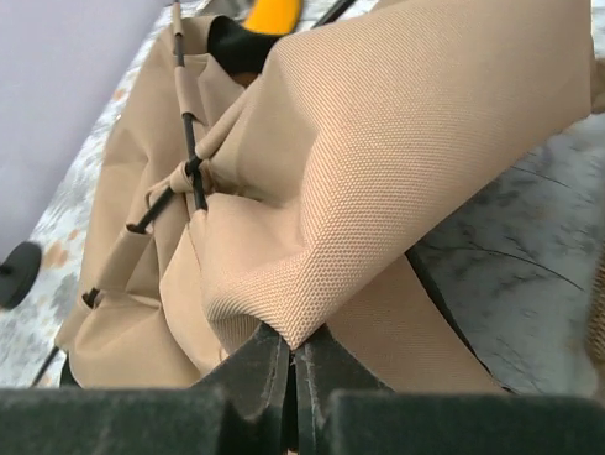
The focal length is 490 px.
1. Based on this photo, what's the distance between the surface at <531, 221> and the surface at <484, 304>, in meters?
Roughly 0.063 m.
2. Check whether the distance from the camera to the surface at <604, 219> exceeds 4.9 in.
Yes.
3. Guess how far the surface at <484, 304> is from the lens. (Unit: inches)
Roughly 12.4 in.
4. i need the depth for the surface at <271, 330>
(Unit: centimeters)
Roughly 11.0 cm.
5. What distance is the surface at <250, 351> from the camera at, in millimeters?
Roughly 98 mm.
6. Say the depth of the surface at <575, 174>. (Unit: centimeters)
Roughly 31.7 cm.
